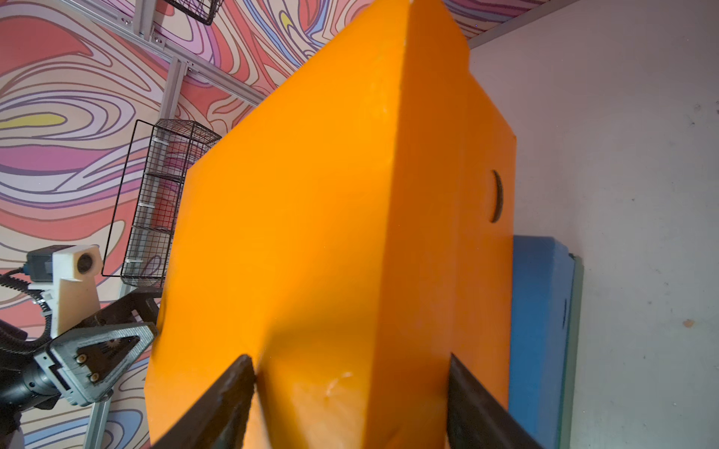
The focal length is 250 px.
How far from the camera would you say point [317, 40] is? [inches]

Close to 22.1 in.

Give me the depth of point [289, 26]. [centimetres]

Maybe 54.2 cm.

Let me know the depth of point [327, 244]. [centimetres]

Close to 8.2 cm.

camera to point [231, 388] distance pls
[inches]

The depth is 2.8 in.

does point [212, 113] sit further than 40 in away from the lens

no

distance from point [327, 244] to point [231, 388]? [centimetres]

Approximately 4.7 cm.

